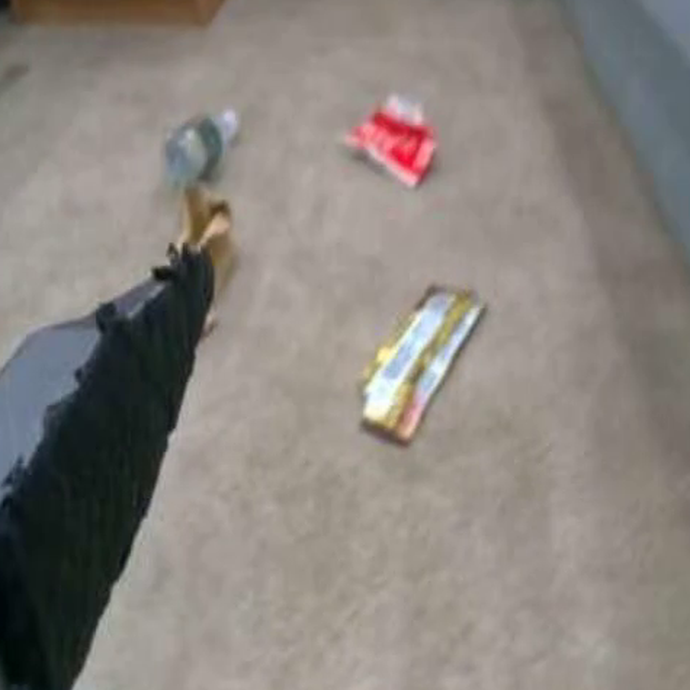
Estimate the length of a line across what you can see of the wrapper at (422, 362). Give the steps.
True size ~ 7.2 cm
Opposite edges: (386, 341), (446, 376)
Size in pixels = sqrt((446 - 386)**2 + (376 - 341)**2) = 69 px
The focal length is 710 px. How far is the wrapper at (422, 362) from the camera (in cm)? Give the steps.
Depth = focal length * true size / size in pixels = 710 * 7.2 / 69 = 74.1 cm
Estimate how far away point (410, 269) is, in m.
0.865
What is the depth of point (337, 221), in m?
0.946
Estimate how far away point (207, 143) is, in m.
0.987
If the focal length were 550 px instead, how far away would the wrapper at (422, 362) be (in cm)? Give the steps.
Depth = focal length * true size / size in pixels = 550 * 7.2 / 69 = 57.4 cm
